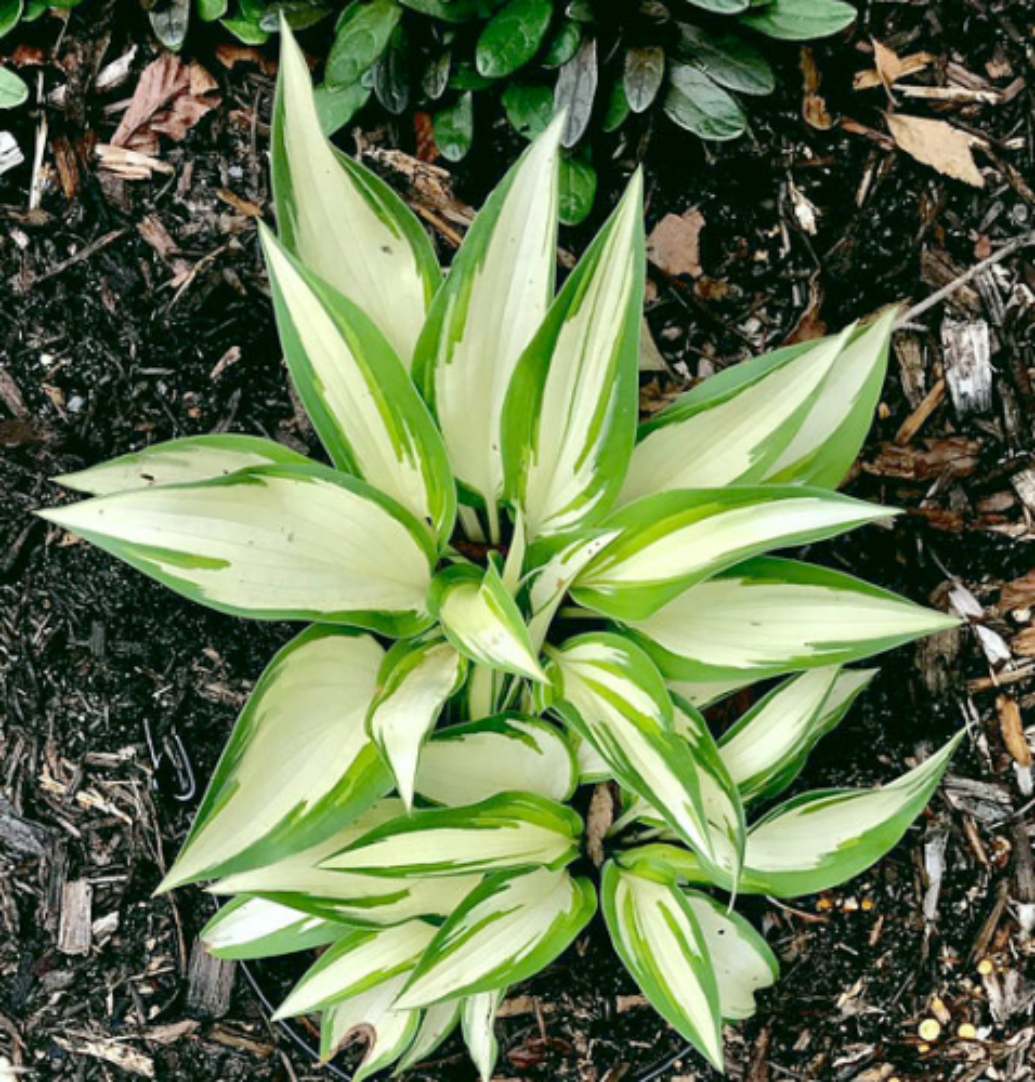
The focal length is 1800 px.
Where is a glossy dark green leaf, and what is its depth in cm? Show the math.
Position in the image: (577, 91)
Edge pixels: (568, 146), (587, 40)
Apparent size = √((587 − 568)² + (146 − 40)²) = 108 px
Actual size ≈ 3.8 cm
Distance from the camera = focal length × actual size ÷ apparent size = 1800 × 3.8 ÷ 108 = 63.3 cm
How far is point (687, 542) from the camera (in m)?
0.55
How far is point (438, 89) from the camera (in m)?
0.65
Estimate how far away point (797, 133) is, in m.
0.69
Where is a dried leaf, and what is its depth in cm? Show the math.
Position in the image: (165, 104)
Edge pixels: (124, 148), (202, 68)
Apparent size = √((202 − 124)² + (148 − 68)²) = 112 px
Actual size ≈ 4.3 cm
Distance from the camera = focal length × actual size ÷ apparent size = 1800 × 4.3 ÷ 112 = 69.1 cm
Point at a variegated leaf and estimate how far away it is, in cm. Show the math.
Position in the image: (492, 317)
Edge pixels: (457, 477), (557, 122)
Apparent size = √((557 − 457)² + (477 − 122)²) = 369 px
Actual size ≈ 11.7 cm
Distance from the camera = focal length × actual size ÷ apparent size = 1800 × 11.7 ÷ 369 = 57.1 cm
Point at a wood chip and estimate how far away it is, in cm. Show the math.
Position in the image: (936, 146)
Edge pixels: (888, 115), (984, 178)
Apparent size = √((984 − 888)² + (178 − 115)²) = 115 px
Actual size ≈ 4.4 cm
Distance from the camera = focal length × actual size ÷ apparent size = 1800 × 4.4 ÷ 115 = 68.9 cm
